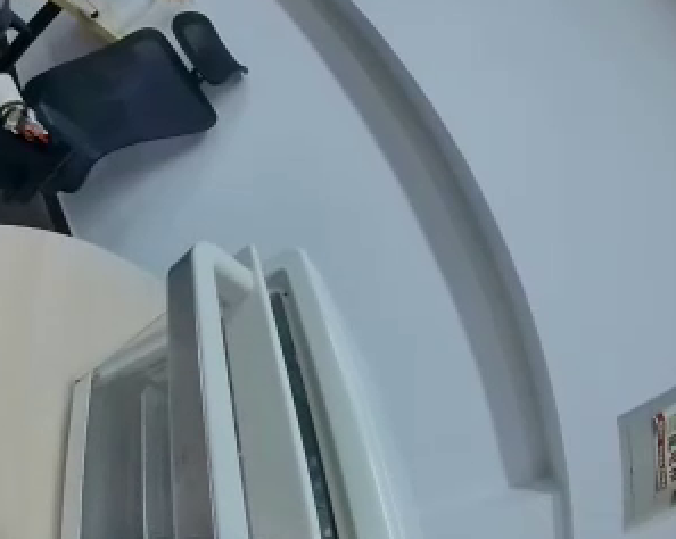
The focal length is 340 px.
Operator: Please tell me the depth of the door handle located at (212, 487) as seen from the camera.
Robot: 90 mm.
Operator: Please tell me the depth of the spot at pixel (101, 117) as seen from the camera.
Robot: 982 mm.
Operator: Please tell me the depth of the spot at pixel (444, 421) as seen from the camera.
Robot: 1079 mm.
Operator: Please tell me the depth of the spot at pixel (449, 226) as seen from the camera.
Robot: 1140 mm.
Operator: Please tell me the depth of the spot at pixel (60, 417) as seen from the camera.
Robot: 233 mm.
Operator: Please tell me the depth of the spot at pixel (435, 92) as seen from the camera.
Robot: 1032 mm.
